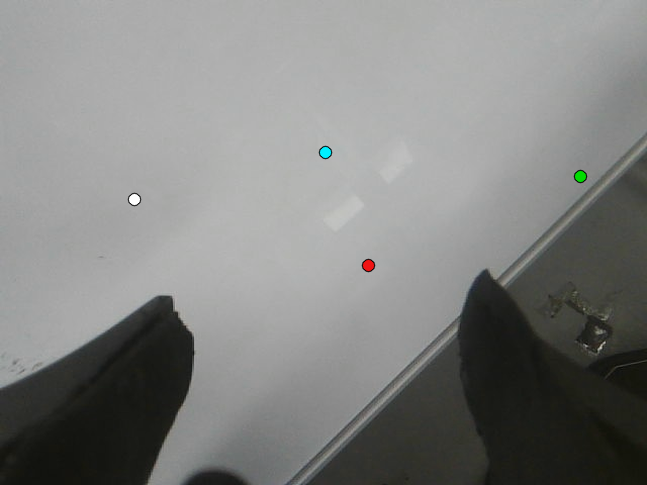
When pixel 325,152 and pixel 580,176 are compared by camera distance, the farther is pixel 580,176.
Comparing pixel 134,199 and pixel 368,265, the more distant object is pixel 368,265.
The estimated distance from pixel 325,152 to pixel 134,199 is 117 millimetres.
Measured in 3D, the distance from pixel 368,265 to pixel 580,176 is 219 millimetres.
